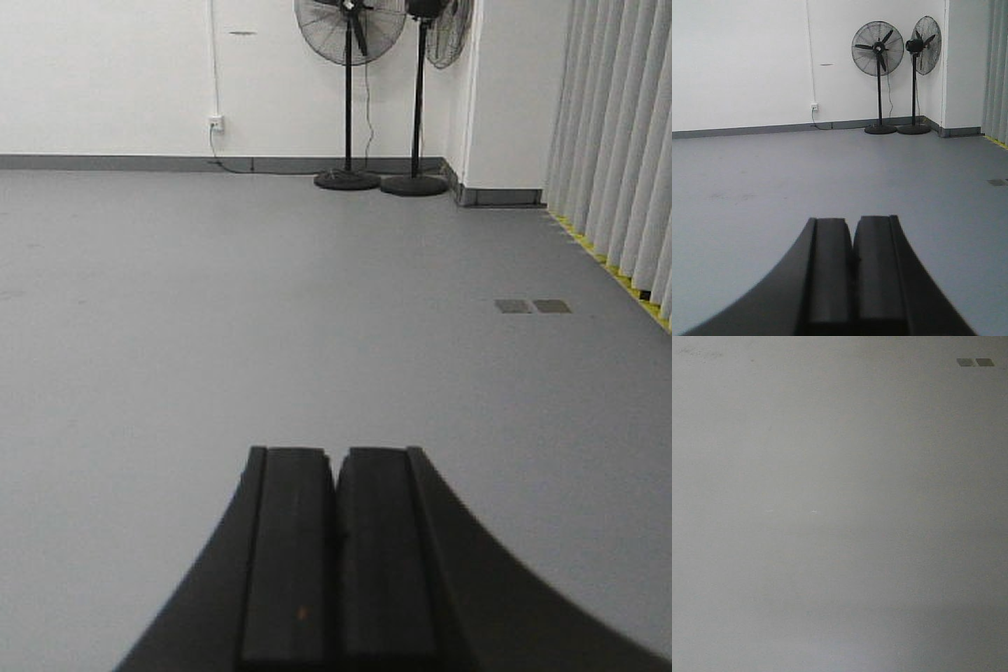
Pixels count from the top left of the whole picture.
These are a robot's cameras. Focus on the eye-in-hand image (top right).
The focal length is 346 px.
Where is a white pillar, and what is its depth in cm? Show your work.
Location: (966, 63)
Endpoints: (943, 64), (985, 64)
Apparent size = 985 − 943 = 42 px
True size ≈ 41.2 cm
Depth = focal length × true size / apparent size = 346 × 41.2 / 42 = 339.4 cm
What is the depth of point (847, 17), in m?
4.000
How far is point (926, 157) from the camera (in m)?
3.115
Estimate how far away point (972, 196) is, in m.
2.310
